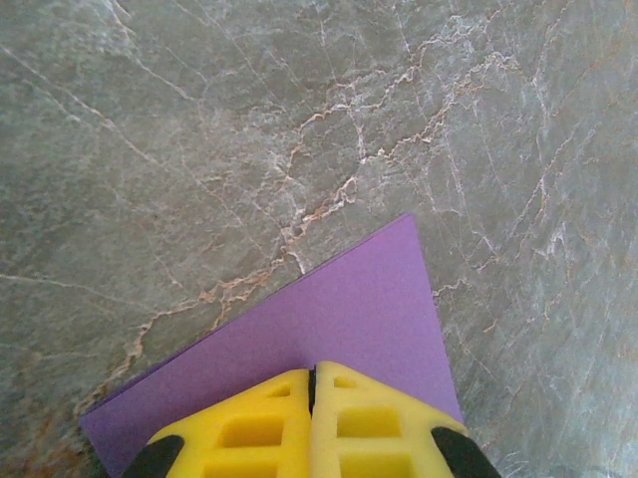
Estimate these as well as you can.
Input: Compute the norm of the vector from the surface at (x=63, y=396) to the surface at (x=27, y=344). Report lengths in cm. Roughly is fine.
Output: 1
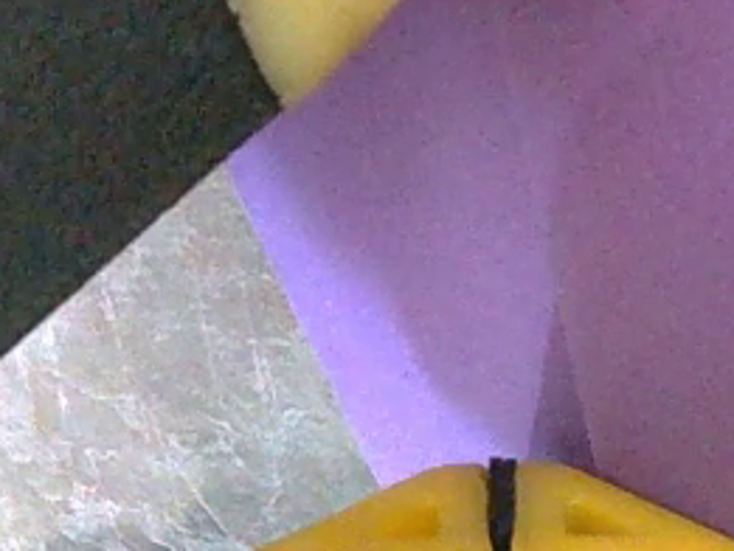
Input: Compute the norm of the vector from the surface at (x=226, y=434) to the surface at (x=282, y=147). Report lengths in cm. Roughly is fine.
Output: 5
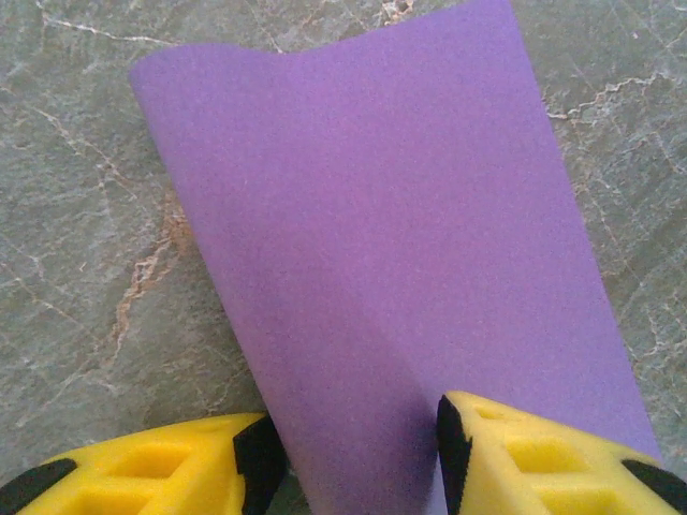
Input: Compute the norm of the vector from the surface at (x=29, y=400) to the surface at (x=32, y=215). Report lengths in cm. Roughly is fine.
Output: 4
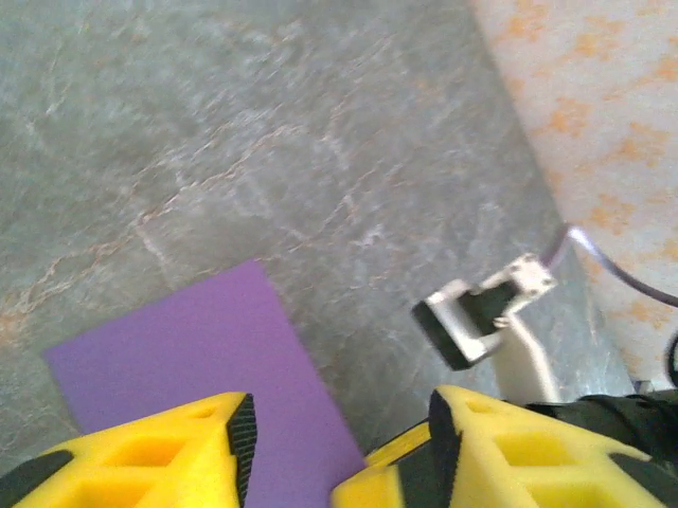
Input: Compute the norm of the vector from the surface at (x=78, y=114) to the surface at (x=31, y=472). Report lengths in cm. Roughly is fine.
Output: 17
